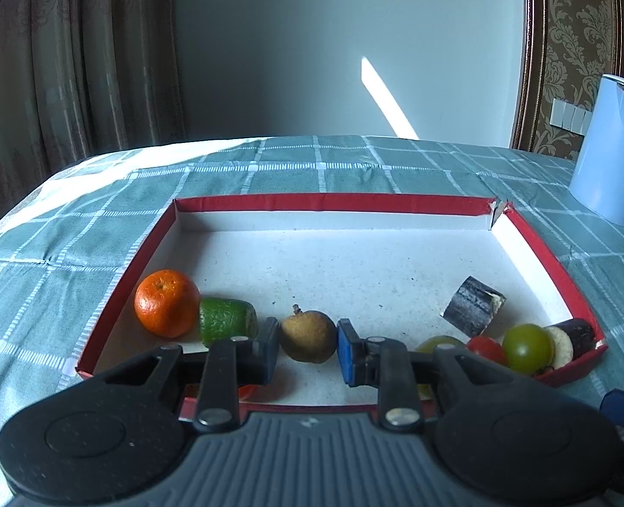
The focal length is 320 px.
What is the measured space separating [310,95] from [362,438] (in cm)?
112.1

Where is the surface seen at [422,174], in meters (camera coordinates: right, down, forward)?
(0.155, -0.111, 0.421)

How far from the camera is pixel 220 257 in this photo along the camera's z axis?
0.26m

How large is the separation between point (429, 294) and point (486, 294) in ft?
0.17

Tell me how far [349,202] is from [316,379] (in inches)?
6.46

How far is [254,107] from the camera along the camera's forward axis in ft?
3.52

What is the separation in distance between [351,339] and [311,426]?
0.06 m

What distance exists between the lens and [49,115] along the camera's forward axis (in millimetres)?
548

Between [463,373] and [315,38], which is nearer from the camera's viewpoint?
[463,373]

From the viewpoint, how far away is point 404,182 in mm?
392

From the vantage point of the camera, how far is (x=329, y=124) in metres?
1.06

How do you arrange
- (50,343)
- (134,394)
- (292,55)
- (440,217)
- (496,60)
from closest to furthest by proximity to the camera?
(134,394) < (50,343) < (440,217) < (496,60) < (292,55)

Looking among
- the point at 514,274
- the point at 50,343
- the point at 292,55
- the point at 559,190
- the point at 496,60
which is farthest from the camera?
the point at 292,55

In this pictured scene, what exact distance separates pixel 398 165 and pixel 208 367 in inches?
16.56

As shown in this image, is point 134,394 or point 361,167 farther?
point 361,167

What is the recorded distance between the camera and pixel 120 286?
0.597 feet

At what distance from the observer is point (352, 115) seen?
3.355ft

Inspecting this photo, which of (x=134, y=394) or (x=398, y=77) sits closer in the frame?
(x=134, y=394)

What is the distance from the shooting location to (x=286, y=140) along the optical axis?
1.751ft

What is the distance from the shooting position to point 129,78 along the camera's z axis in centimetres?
85.4

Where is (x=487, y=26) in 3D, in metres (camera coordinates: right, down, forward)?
(0.564, -0.721, 0.716)

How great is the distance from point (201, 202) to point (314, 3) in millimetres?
956

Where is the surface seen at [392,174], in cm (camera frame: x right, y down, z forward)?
(10.8, -10.6, 41.2)
